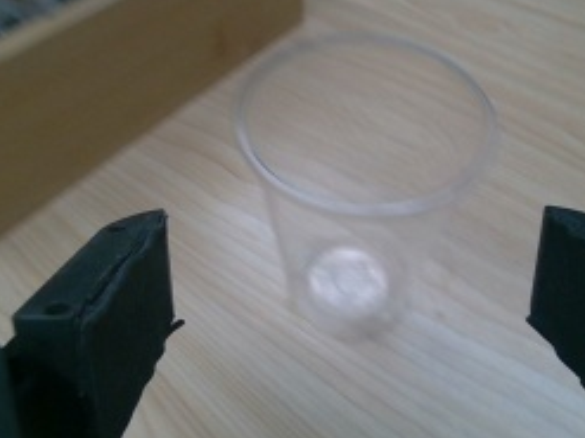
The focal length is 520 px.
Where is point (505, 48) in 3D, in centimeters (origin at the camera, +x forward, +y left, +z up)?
(30.4, -12.9, 10.3)

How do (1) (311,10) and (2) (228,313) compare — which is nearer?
(2) (228,313)

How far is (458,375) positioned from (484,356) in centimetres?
1.3

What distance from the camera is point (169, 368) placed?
0.194 meters

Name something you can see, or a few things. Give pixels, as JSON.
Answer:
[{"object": "clear plastic cup", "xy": [363, 181]}]

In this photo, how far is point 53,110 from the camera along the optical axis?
219 millimetres

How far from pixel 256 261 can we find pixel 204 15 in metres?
0.131

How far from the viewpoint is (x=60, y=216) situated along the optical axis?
23.9 centimetres

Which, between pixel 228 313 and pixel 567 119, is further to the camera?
pixel 567 119

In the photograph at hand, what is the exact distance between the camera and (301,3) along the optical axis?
0.318m

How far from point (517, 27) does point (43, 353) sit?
1.101ft

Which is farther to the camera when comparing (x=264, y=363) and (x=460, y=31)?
(x=460, y=31)

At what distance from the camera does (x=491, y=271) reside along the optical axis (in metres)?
0.213

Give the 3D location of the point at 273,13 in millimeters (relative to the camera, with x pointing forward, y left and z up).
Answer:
(300, 11, 122)

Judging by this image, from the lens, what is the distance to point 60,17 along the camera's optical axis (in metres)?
0.206

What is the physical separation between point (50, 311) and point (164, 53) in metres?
0.208

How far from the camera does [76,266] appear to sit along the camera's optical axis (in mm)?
76

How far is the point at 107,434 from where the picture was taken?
69mm
